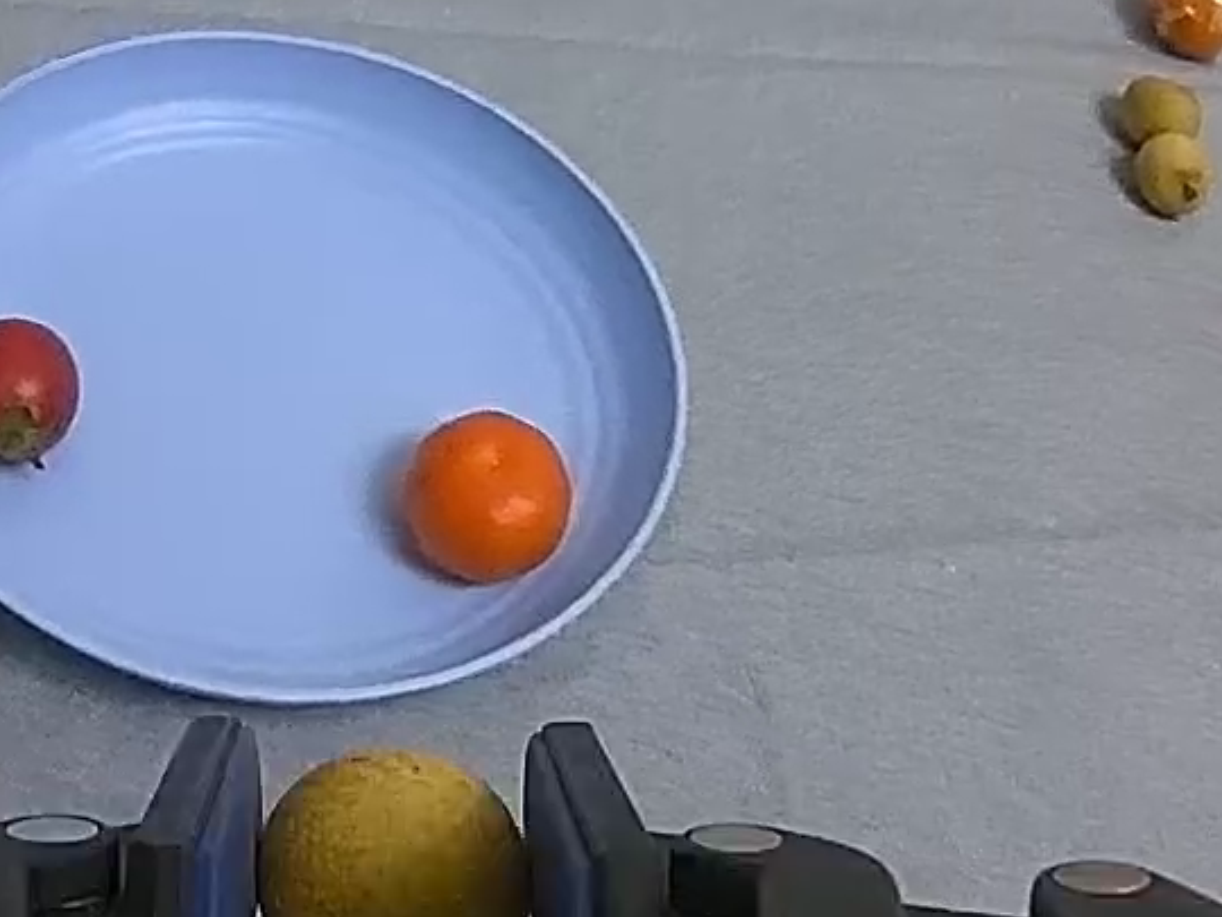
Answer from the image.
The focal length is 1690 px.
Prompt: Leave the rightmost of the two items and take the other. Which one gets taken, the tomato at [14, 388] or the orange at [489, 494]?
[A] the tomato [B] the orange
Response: A

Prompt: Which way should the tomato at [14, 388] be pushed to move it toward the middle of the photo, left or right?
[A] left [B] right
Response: B

